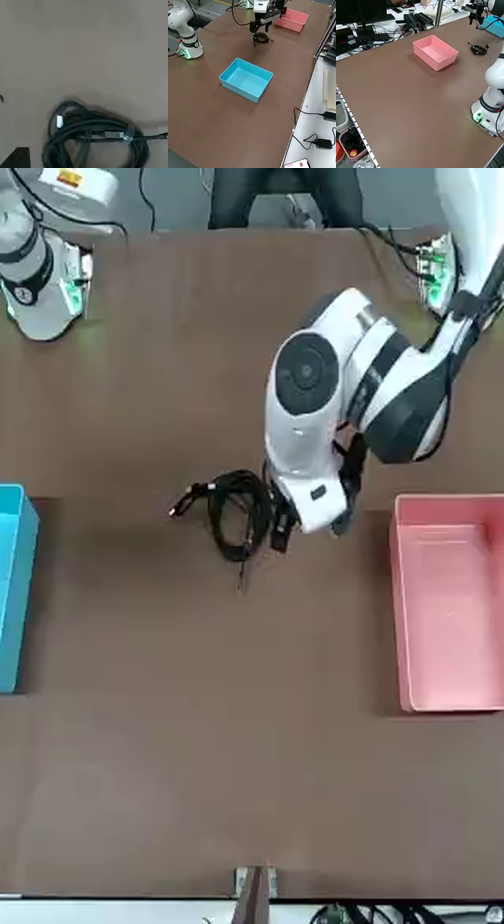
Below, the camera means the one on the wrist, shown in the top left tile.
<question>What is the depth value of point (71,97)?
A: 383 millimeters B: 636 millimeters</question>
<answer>A</answer>
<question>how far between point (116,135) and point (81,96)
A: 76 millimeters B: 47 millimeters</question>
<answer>A</answer>
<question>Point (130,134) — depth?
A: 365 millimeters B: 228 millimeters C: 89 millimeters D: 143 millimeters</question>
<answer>A</answer>
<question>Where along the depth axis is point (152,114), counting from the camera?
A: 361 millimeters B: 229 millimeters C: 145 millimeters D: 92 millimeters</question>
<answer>A</answer>
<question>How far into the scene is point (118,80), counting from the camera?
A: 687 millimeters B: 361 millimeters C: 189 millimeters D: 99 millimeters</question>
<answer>B</answer>
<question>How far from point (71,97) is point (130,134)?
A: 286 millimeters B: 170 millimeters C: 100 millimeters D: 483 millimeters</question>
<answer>C</answer>
